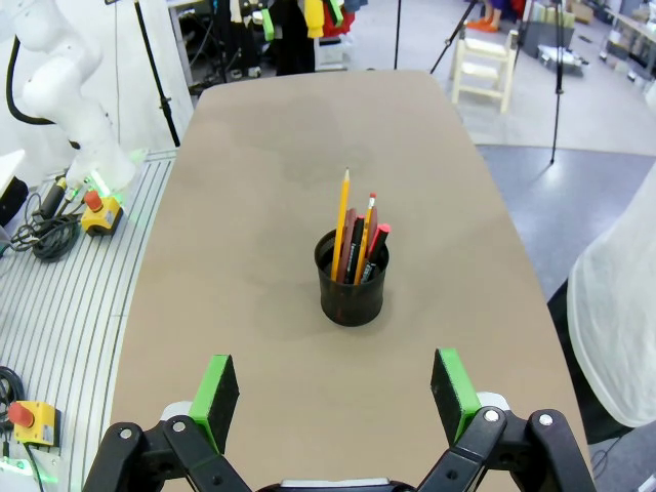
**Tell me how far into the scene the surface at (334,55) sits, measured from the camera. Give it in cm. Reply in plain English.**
From the lens, the surface at (334,55) is about 305.2 centimetres away.

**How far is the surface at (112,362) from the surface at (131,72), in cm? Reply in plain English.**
The 3D distance between the surface at (112,362) and the surface at (131,72) comes to 165.0 centimetres.

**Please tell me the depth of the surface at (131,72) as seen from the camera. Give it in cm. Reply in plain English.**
Relative to the camera, the surface at (131,72) sits at a depth of 158.2 centimetres.

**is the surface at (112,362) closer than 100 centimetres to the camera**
Yes.

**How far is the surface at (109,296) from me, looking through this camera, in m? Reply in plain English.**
The surface at (109,296) is at a depth of 0.667 metres.

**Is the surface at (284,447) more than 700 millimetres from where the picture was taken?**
No.

